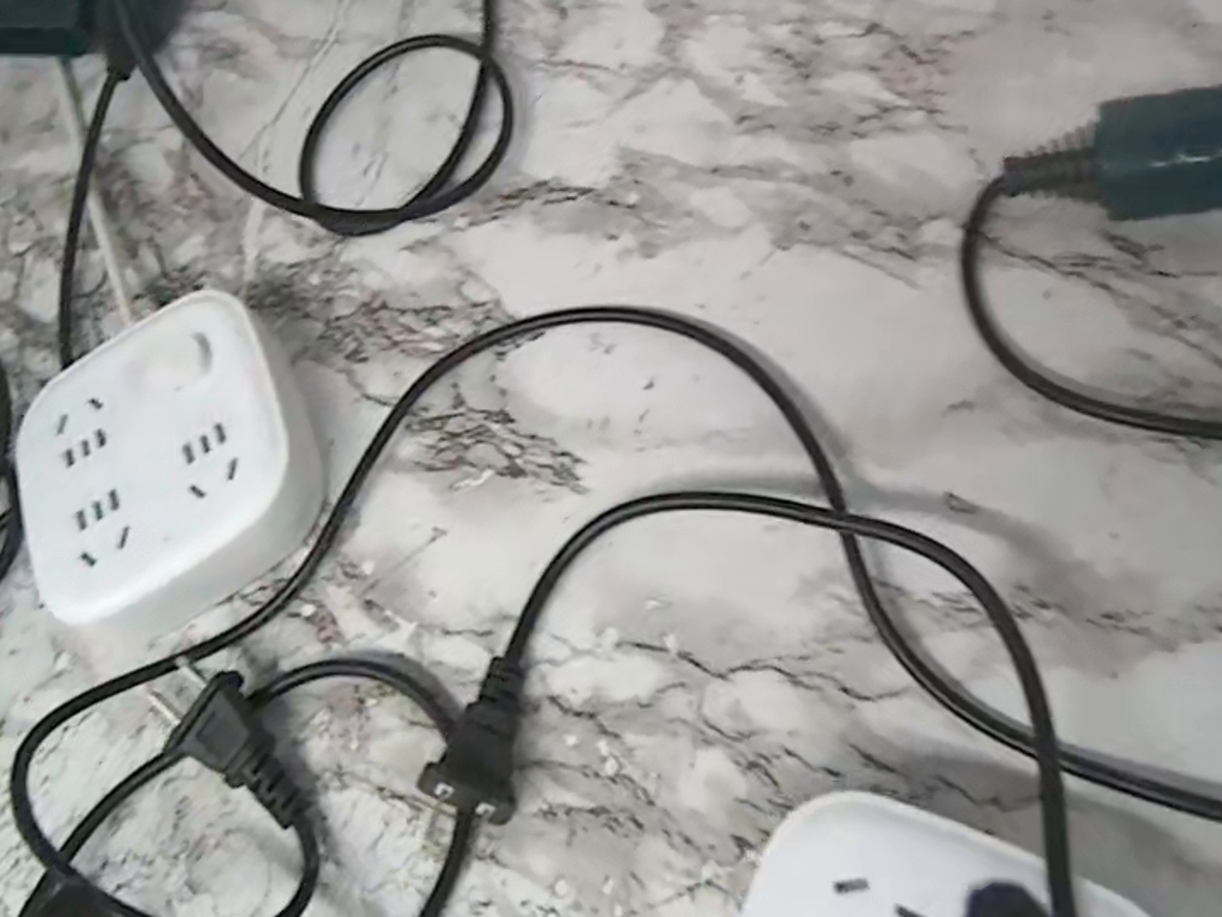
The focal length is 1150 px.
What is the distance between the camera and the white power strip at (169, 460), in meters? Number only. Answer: 0.392
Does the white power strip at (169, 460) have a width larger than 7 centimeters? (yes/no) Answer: yes
